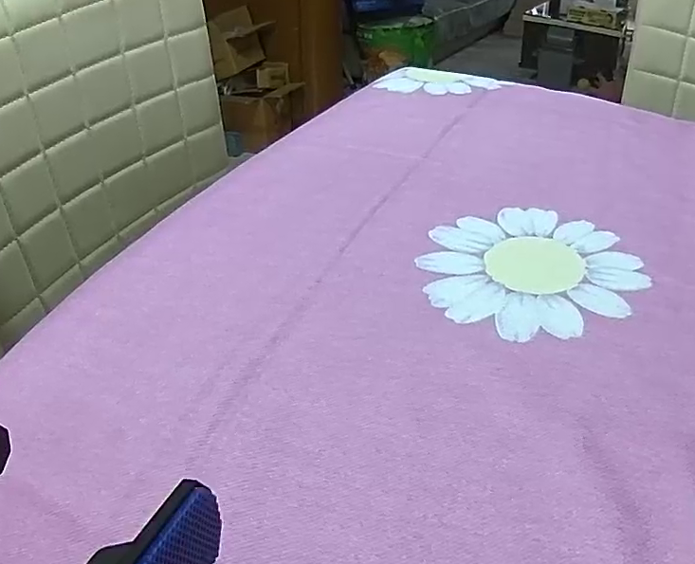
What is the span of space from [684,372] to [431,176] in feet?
0.793

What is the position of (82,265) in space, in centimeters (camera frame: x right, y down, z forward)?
(-29.4, -2.2, 60.2)

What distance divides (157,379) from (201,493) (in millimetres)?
180

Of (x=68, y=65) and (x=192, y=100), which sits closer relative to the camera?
(x=68, y=65)

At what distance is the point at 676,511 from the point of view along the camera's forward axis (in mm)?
190

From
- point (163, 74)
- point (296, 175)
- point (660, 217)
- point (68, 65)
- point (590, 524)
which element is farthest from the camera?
point (163, 74)

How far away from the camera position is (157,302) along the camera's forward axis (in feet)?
1.063

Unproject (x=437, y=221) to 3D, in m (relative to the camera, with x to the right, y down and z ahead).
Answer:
(0.058, -0.040, 0.377)

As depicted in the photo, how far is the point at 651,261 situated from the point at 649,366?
0.334 ft

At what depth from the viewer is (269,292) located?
1.066ft

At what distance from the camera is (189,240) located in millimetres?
377

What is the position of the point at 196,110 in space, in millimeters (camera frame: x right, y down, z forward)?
(-191, -211, 690)

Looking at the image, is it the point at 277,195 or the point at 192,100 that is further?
the point at 192,100

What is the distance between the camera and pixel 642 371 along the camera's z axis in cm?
25.5

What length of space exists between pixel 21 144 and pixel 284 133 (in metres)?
2.033

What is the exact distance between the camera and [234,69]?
226.7cm

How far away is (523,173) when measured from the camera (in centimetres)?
43.2

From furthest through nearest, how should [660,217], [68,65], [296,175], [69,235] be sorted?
[69,235] → [68,65] → [296,175] → [660,217]

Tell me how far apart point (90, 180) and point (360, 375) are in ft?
1.500

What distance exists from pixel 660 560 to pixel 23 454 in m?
0.277

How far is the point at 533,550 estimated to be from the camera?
18.7cm

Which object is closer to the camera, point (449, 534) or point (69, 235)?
point (449, 534)

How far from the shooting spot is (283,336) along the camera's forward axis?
0.293 m
